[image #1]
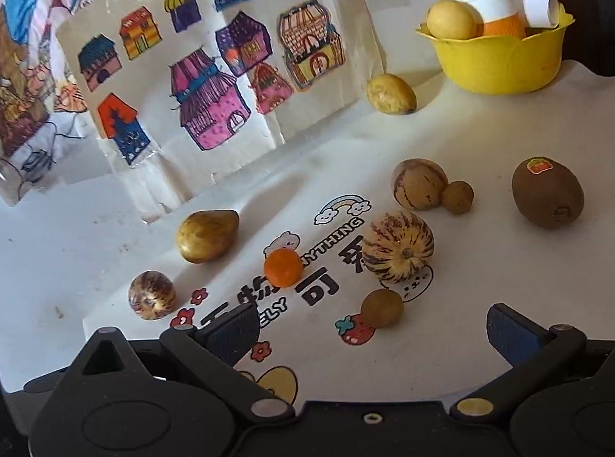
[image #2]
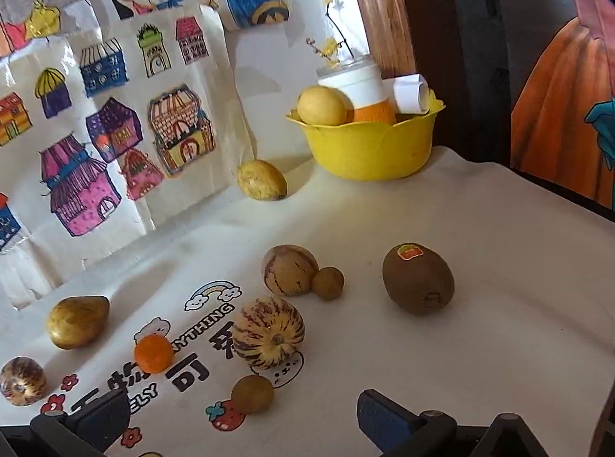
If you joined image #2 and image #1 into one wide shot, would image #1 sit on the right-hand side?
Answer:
no
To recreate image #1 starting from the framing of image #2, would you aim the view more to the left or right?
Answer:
left
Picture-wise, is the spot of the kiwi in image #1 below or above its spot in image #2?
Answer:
above
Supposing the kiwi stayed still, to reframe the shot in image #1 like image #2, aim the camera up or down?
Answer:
up
